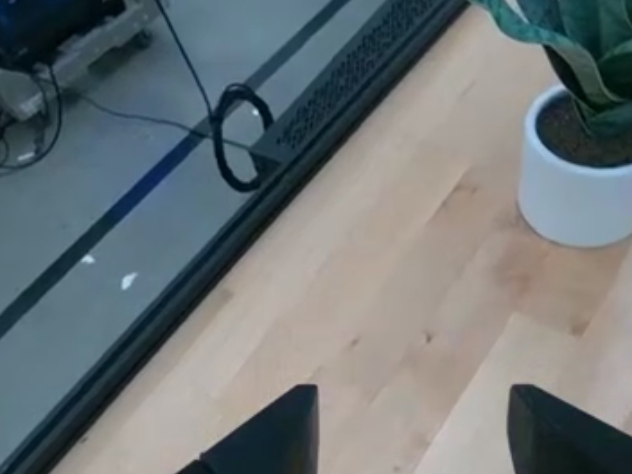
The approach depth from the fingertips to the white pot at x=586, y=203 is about 28.6 centimetres.
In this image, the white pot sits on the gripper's right.
